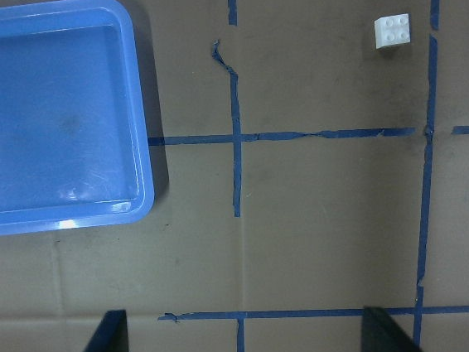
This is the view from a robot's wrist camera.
move needed by the fingertips to reach the white block, gripper frame
(in centimetres) 18.8 to the right, 20.1 up, 29.1 forward
